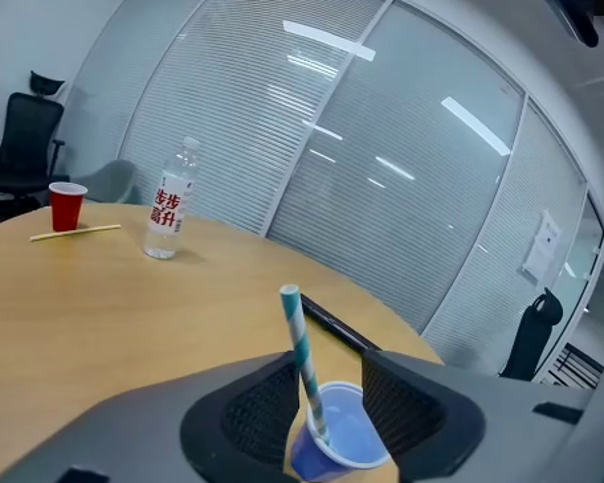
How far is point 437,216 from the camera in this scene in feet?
2.97

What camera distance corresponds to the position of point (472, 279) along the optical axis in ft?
3.06

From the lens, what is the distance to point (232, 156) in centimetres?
95.5

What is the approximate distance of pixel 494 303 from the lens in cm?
94.0

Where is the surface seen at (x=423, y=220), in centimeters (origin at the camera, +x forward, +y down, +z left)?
(91.9, -11.8, -62.2)

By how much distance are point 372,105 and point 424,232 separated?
0.70 metres

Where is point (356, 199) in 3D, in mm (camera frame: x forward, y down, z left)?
(937, -209, -263)

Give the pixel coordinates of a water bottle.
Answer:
[170,199]

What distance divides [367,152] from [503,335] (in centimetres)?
166.7

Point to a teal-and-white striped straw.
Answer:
(300, 348)

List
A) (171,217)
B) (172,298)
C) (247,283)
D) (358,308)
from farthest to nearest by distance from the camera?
1. (358,308)
2. (247,283)
3. (171,217)
4. (172,298)

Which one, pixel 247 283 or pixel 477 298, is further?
pixel 477 298

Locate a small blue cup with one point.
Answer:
(345, 450)

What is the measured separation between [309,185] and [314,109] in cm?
38.2

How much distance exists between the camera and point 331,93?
2.808 feet

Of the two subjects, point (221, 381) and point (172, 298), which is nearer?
point (221, 381)

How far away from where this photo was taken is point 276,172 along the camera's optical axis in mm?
950

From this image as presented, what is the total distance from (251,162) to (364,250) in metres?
0.72

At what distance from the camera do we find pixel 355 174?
0.92 metres

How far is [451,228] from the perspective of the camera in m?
0.91
